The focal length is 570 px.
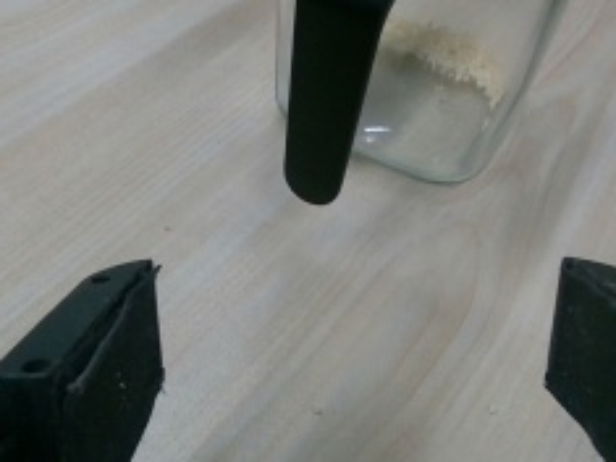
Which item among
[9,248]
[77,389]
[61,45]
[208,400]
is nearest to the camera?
[77,389]

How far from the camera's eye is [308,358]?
0.464 ft

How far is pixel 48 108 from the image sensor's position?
0.190m

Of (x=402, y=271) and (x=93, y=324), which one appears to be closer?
(x=93, y=324)

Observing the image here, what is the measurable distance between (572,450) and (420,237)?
6.8 cm

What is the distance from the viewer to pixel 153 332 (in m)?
0.094

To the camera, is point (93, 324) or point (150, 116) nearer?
point (93, 324)

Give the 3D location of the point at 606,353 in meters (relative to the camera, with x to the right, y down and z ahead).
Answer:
(0.044, 0.018, 0.082)

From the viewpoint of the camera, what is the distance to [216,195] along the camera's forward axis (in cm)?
17.1

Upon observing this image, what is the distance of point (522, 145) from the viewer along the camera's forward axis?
192 mm

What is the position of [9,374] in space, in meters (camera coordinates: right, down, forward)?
(-0.034, 0.016, 0.063)

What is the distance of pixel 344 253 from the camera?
0.529 feet

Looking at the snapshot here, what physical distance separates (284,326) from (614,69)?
170 millimetres

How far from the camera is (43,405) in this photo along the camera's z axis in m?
0.063

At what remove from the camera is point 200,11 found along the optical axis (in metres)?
0.228

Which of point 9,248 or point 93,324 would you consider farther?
point 9,248

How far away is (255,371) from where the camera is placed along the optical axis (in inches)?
5.45

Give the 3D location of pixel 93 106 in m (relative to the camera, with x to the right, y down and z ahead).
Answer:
(-0.072, -0.041, 0.192)

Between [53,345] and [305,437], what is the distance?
75mm

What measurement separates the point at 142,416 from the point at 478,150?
122 millimetres

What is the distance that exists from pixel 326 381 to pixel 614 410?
71 millimetres

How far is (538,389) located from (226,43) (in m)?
0.160

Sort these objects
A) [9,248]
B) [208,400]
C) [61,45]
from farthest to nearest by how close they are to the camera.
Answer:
[61,45] > [9,248] > [208,400]
